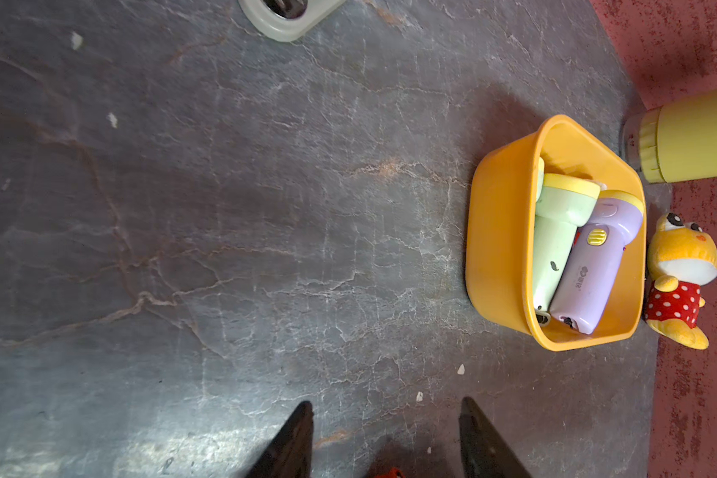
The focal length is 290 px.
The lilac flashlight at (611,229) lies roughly 25.7 cm from the fingertips.
